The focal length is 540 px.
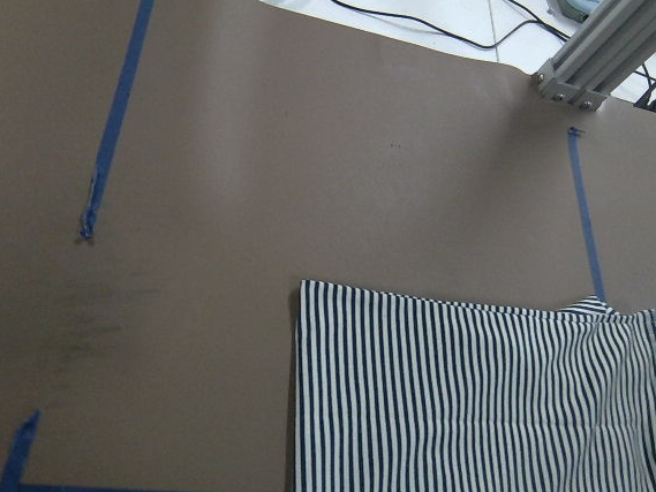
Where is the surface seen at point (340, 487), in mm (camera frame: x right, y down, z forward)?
(8, 145, 318)

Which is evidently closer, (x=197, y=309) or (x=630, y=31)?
(x=197, y=309)

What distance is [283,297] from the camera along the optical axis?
0.362 meters

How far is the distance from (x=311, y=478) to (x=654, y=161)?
1.523ft

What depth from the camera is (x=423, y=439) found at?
34.5cm

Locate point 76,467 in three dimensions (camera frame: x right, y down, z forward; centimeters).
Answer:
(-13.4, 11.8, 28.6)

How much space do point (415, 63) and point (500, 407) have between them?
31.2 centimetres

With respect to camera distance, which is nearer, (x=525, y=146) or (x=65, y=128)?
(x=65, y=128)

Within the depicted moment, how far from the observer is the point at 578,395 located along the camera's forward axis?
392 mm

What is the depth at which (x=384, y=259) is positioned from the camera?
397 millimetres

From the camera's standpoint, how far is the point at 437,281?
0.403 m

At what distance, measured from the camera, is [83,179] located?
35.7cm

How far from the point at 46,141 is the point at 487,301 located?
0.332 meters

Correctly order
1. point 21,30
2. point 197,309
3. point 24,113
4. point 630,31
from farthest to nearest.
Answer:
point 630,31, point 21,30, point 24,113, point 197,309

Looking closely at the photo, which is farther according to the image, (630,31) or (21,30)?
(630,31)

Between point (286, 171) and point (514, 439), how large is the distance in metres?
0.251

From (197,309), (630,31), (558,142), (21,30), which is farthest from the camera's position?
(558,142)

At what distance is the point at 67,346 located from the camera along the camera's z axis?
0.310 meters

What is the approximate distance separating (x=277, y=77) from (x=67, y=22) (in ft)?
0.528

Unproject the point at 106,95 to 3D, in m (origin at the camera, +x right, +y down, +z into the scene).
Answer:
(-0.159, -0.109, 0.389)

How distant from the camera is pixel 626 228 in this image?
1.590ft

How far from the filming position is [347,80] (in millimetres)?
464

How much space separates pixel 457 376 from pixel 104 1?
391 mm
